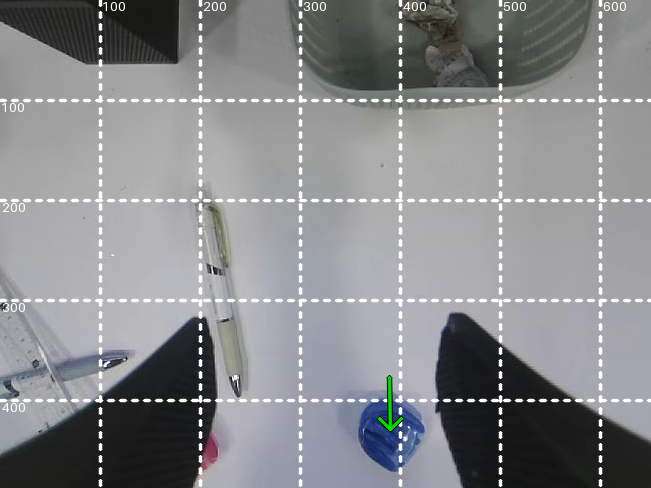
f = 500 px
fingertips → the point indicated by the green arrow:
0.238 m
